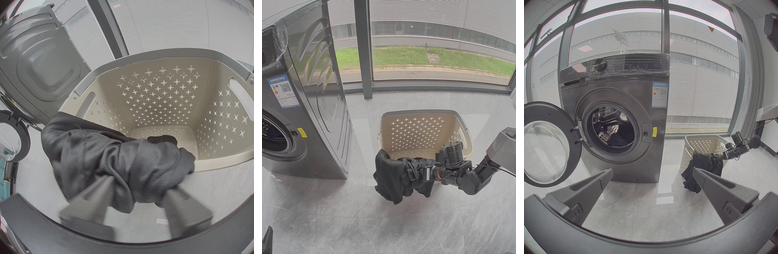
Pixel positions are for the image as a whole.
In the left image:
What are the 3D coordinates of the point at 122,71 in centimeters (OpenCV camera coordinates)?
(-1.4, -16.3, 22.5)

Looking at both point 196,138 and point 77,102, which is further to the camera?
point 196,138

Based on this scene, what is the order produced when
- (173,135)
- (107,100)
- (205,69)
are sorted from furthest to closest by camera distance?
(173,135), (107,100), (205,69)

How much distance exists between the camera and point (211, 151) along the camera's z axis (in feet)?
0.636

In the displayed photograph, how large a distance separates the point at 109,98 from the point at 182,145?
369mm

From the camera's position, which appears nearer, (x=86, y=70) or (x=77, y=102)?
(x=77, y=102)

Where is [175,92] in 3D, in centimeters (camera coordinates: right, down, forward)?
(15.7, -11.2, 24.3)

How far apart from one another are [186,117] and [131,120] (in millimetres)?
248

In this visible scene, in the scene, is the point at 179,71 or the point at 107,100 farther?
the point at 107,100

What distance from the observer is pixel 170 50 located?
15.1cm

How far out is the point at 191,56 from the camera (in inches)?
5.51

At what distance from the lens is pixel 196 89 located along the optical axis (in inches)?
8.05

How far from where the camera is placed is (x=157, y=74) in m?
0.212

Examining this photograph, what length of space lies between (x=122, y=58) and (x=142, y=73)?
7.1 centimetres

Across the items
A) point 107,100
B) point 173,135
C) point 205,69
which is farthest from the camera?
point 173,135

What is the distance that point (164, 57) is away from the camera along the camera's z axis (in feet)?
0.555

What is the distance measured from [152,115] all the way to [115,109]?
161mm

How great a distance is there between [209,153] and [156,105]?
0.263m

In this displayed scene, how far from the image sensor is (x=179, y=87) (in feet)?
0.736

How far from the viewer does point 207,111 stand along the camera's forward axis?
8.43 inches

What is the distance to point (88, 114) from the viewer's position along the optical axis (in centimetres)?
22.5

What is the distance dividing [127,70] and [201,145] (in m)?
0.381

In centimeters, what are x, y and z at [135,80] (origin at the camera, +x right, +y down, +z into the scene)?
(2.5, -14.3, 24.5)
